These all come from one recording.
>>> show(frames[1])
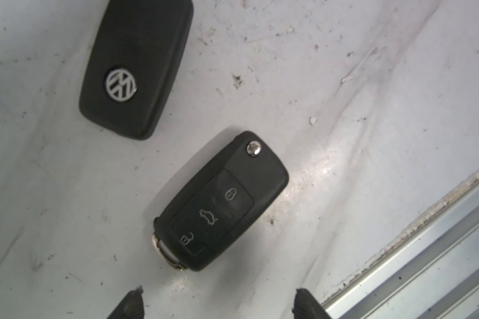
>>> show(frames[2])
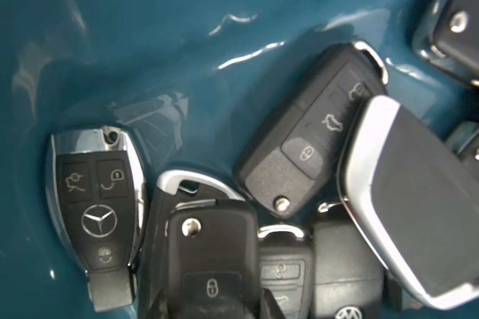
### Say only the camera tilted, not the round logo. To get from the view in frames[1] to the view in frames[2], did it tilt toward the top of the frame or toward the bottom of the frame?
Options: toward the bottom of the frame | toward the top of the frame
toward the top of the frame

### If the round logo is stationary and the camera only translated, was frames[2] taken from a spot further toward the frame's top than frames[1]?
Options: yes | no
yes

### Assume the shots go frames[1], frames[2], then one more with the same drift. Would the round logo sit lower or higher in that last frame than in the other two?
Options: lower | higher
lower

